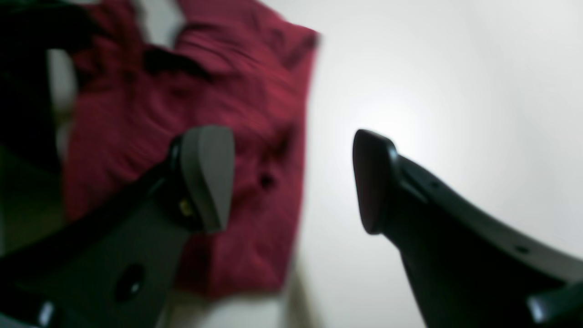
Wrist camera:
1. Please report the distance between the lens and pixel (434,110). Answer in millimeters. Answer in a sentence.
The estimated depth of pixel (434,110) from the camera is 206 mm.
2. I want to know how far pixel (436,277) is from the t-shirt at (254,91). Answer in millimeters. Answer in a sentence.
Taking depth into account, pixel (436,277) and the t-shirt at (254,91) are 188 mm apart.
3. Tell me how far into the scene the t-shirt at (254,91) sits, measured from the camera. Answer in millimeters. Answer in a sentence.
Along the camera's viewing axis, the t-shirt at (254,91) is 213 mm out.
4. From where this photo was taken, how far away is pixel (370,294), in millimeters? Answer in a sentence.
Pixel (370,294) lies at roughly 163 mm from the camera.
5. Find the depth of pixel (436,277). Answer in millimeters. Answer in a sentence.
From the lens, pixel (436,277) is about 65 mm away.
